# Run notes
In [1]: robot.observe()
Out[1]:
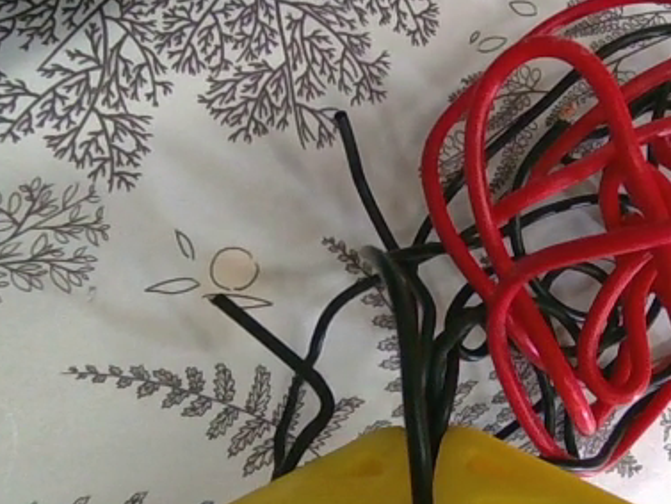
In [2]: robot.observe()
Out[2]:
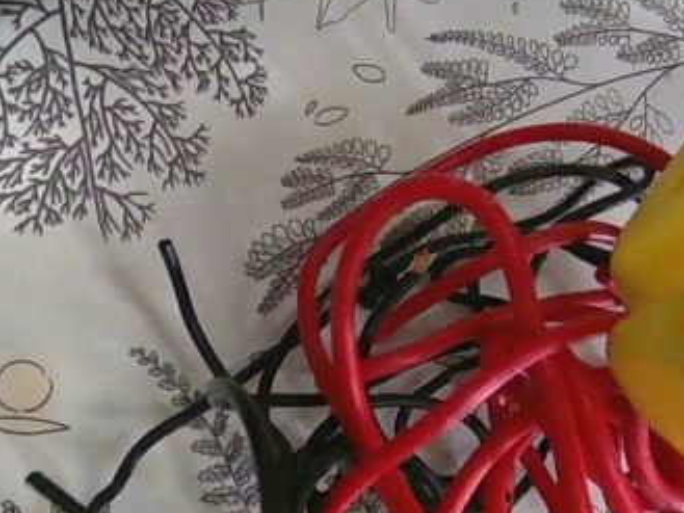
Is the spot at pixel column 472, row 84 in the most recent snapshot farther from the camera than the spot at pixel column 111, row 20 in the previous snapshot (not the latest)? Yep
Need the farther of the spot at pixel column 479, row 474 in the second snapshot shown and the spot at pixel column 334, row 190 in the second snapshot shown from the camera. The spot at pixel column 334, row 190 in the second snapshot shown
